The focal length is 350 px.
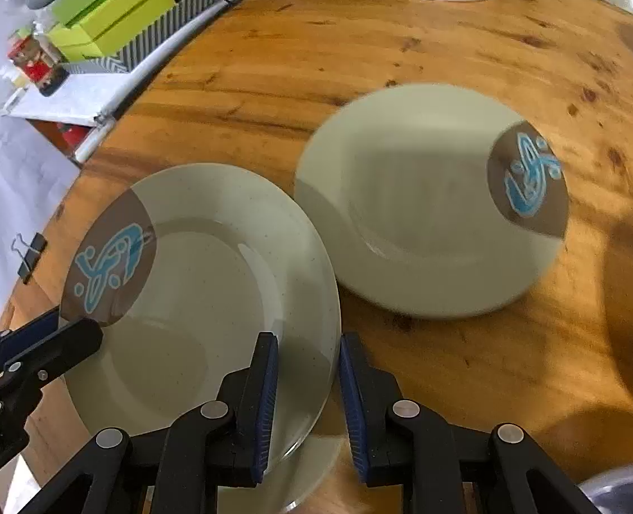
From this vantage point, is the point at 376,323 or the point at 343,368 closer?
the point at 343,368

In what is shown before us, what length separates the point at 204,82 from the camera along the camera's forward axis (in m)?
0.295

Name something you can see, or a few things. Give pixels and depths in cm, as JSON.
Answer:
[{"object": "worktop", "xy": [500, 354], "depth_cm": 14.3}]

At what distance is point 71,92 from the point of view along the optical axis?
42.7 centimetres

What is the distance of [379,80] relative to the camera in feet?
0.778

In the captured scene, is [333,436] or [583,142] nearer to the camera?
[333,436]

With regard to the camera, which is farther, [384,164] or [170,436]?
[384,164]

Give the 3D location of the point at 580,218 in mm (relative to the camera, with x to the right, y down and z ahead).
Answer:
(154, -22, 157)

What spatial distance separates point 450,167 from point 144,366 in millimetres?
193

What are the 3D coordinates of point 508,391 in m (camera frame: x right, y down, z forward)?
(0.090, 0.063, 0.135)

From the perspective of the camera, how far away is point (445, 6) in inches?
10.73

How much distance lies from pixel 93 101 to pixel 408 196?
1.472 ft

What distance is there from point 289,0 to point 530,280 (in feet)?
1.346

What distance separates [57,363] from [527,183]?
24.9 centimetres

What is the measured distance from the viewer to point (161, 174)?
6.17 inches

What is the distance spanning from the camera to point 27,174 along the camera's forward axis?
787 millimetres

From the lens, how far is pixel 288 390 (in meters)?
0.122

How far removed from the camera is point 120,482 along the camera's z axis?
0.054 meters
